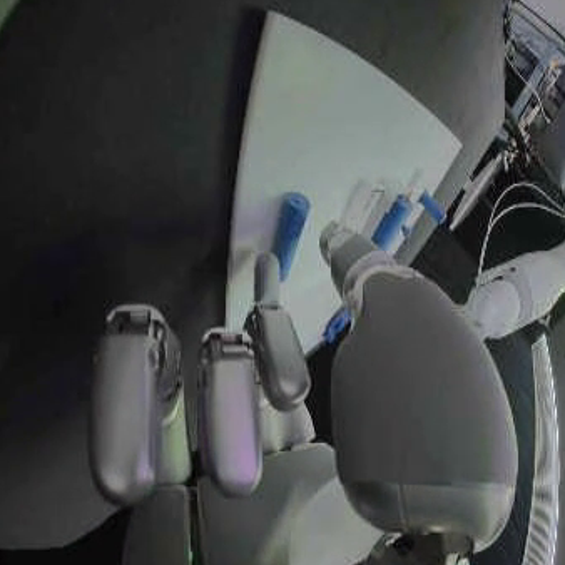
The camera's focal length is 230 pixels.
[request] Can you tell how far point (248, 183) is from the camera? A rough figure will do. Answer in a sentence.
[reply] From the viewpoint of this photo, point (248, 183) is 11 cm away.
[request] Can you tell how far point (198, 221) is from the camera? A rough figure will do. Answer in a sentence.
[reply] From the viewpoint of this photo, point (198, 221) is 11 cm away.
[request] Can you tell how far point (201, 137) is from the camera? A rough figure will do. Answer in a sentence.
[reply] From the viewpoint of this photo, point (201, 137) is 8 cm away.
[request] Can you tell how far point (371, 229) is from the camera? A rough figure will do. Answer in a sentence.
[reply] From the viewpoint of this photo, point (371, 229) is 22 cm away.
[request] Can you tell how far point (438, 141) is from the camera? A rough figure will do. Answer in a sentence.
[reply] From the viewpoint of this photo, point (438, 141) is 22 cm away.
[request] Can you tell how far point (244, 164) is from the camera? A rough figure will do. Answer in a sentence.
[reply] From the viewpoint of this photo, point (244, 164) is 10 cm away.
